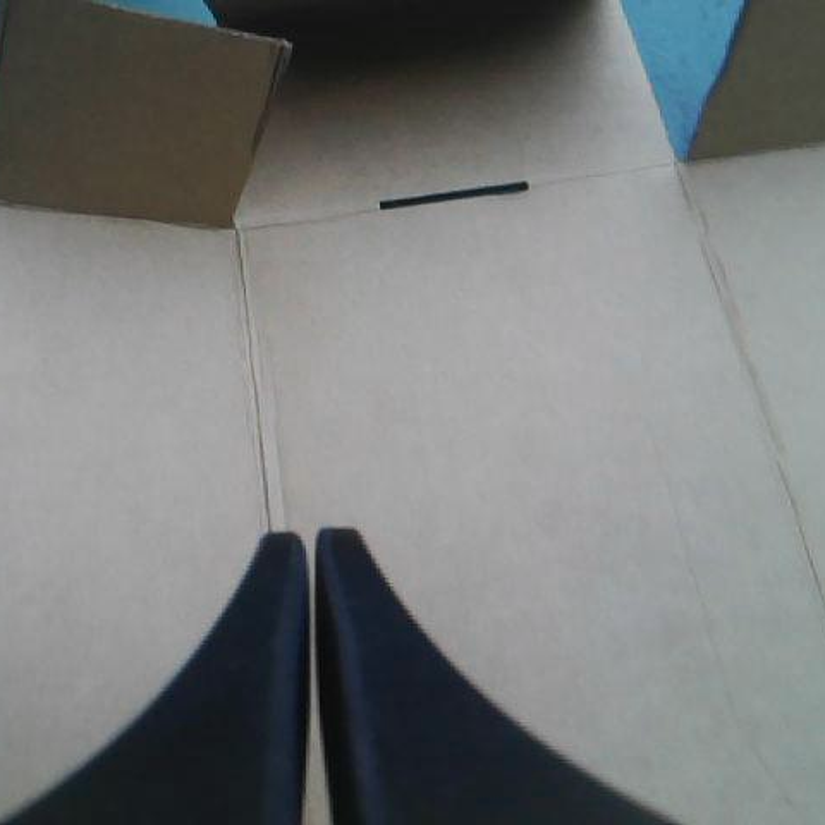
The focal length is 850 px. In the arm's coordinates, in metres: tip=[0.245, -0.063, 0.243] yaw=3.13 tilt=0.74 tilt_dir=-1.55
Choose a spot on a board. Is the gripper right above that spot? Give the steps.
Board: pixel (501, 430)
Going straight down, the gripper lands at: (331, 661)
Error right in the image ≈ 0.066 m
Error up in the image ≈ 0.079 m
Image right, in the arm's axes = (cos(yaw), sin(yaw)) = (cos(3.13), sin(3.13)) = (-1.000, 0.012)
Image up, in the arm's axes = (-sin(yaw), cos(yaw)) = (-0.012, -1.000)
Move = error right × image right + error up × image up = 0.066 × (-1.000, 0.012) + 0.079 × (-0.012, -1.000) = (-0.067, -0.078) m
Goal = tip + move = (0.245, -0.063) + (-0.067, -0.078) = (0.178, -0.141) m
Distance to move = √((-0.067)² + (-0.078)²) = 0.103 m
Lined up (within 0.02 m)? 0.103 ≥ 0.02, so no
